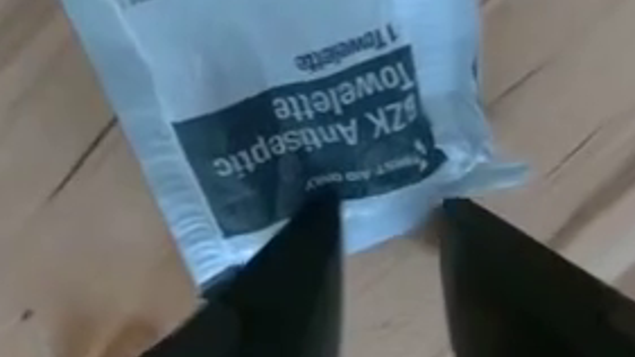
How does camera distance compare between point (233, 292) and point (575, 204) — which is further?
point (575, 204)

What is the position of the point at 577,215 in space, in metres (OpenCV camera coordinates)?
(0.041, 0.006, 0.117)

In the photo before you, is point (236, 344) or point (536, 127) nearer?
point (236, 344)

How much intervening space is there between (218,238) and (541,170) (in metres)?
0.05

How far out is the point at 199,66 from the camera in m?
0.10

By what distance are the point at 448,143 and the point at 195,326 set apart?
0.170 ft

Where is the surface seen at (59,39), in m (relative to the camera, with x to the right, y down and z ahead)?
(-0.038, -0.020, 0.106)

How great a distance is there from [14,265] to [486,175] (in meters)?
0.07

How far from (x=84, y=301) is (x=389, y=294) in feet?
0.16

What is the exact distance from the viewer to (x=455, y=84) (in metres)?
0.10

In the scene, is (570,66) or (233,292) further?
(570,66)

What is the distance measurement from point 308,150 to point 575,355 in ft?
0.17

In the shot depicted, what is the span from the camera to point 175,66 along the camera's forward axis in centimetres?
10.3

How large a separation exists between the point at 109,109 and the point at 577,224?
75mm

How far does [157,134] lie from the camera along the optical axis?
106 millimetres

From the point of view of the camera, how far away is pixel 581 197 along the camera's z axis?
0.12 m

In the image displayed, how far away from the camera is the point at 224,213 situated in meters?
0.11

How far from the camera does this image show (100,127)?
0.359ft

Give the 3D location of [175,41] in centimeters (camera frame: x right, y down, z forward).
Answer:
(-2.0, -1.9, 10.2)

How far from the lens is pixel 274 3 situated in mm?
100

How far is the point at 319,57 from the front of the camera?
0.10 m
